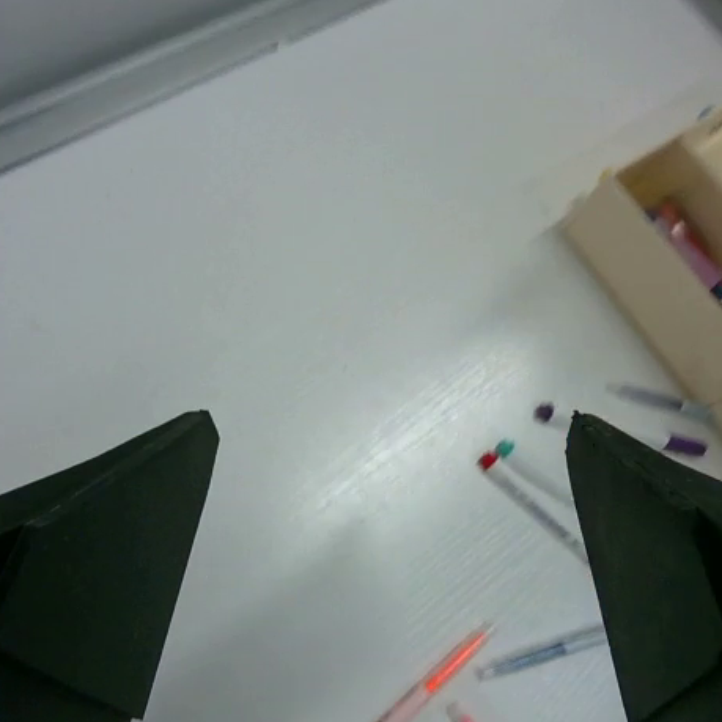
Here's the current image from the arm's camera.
Is the purple-capped white marker near (545, 412) more or less of a hazard to an arm working on the right side of the view than to one on the left?
a: more b: less
Answer: a: more
If the image were mirrored left to right before planning, on which side, right or left, would the blue pen near (576, 640) appear?
a: left b: right
Answer: a: left
